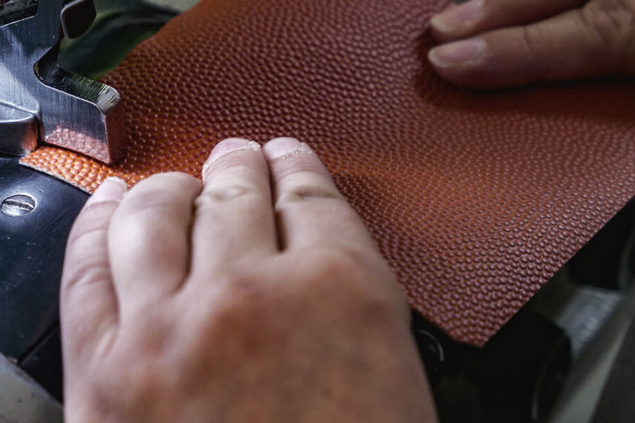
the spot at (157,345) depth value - 354 mm
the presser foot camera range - 404 mm
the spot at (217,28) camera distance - 439 mm
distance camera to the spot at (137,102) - 419 mm
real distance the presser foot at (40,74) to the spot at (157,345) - 77 mm
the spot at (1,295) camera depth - 378 mm
